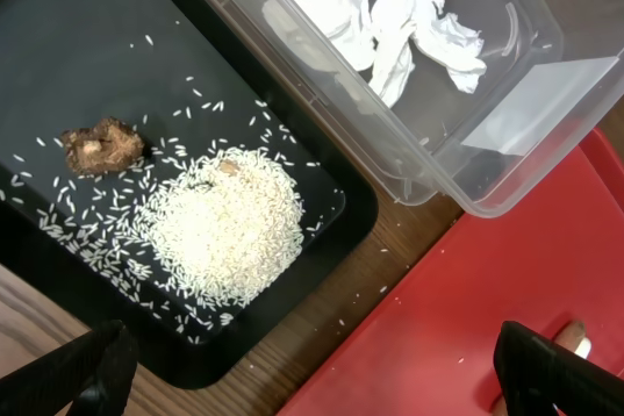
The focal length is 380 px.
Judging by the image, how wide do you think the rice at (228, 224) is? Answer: 0.109 metres.
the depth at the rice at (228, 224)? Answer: 0.271 metres.
